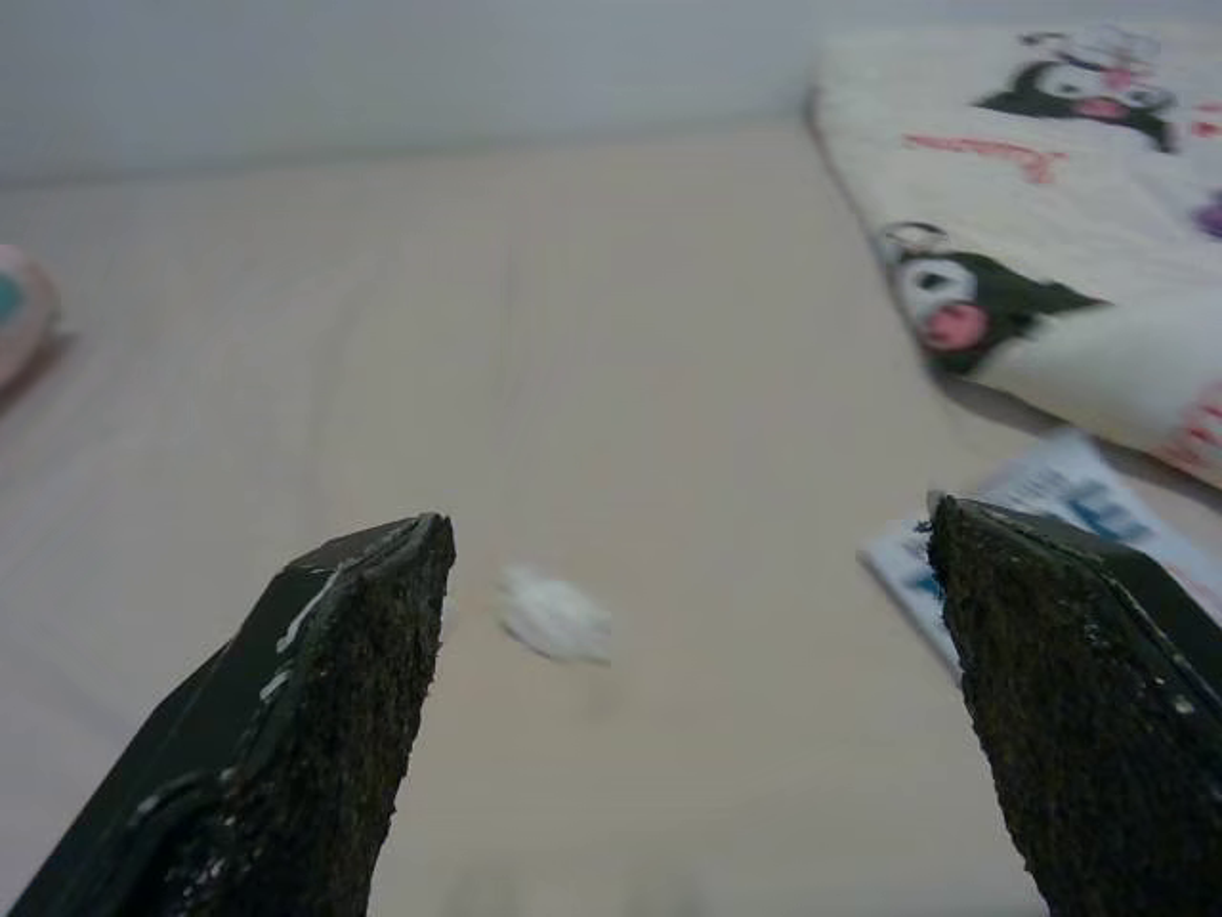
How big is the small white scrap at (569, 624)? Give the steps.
Physical size ≈ 6.5 cm
Endpoints: (504, 599), (609, 640)
Size in the image = √((609 − 504)² + (640 − 599)²) = 113 px
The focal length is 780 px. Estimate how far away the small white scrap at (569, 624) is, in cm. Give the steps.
Depth = focal length × physical size / size in the image = 780 × 6.5 / 113 = 44.9 cm
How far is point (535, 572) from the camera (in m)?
0.47
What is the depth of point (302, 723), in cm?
6.3
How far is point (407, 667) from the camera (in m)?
0.09
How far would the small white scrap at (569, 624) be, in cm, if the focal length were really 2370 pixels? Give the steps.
Depth = focal length × physical size / size in the image = 2370 × 6.5 / 113 = 136.3 cm
